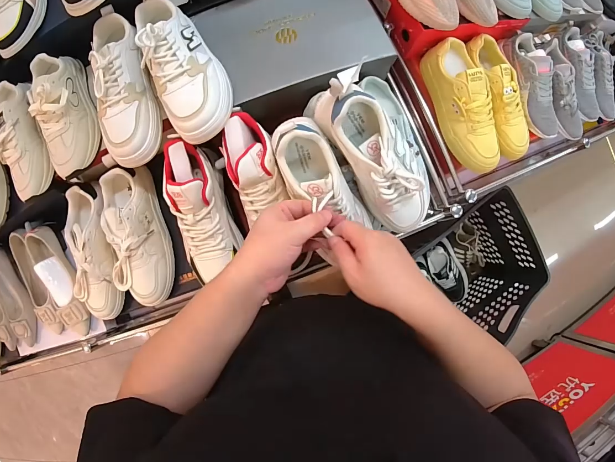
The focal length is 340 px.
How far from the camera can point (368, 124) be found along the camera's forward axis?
1.437 feet

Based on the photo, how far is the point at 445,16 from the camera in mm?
440

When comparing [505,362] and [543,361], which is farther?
[543,361]

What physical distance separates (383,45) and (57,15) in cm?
57.2

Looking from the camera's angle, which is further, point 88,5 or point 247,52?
point 247,52

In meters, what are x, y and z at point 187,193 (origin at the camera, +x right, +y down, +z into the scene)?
(-0.161, -0.049, 0.434)

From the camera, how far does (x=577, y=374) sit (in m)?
0.944

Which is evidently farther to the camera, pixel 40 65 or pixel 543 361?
pixel 543 361

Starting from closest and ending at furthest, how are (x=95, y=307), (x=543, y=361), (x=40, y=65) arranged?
(x=40, y=65)
(x=95, y=307)
(x=543, y=361)

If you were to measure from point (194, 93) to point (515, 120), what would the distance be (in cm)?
56.3

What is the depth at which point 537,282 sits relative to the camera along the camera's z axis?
0.938m

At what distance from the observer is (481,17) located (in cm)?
44.9

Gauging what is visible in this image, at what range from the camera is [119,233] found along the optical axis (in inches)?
18.89

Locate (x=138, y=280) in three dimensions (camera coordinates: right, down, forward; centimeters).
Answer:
(-27.9, 8.4, 50.7)

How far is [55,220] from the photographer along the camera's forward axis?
1.764ft

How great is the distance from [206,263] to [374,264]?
0.279 metres

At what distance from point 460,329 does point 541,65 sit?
0.564 meters

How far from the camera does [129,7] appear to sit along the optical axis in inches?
15.62

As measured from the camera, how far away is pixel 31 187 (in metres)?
0.404

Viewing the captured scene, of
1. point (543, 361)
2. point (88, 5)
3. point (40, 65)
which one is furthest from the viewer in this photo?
point (543, 361)

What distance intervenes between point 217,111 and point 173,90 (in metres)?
0.069

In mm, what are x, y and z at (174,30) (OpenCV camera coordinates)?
(-188, -274, 385)

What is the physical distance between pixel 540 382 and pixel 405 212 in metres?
1.256
